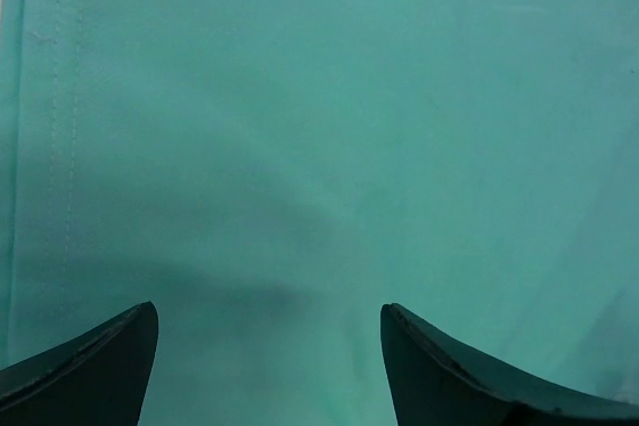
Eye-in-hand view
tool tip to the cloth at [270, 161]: 67 millimeters
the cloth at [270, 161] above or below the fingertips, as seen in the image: above
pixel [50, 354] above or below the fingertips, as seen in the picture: below
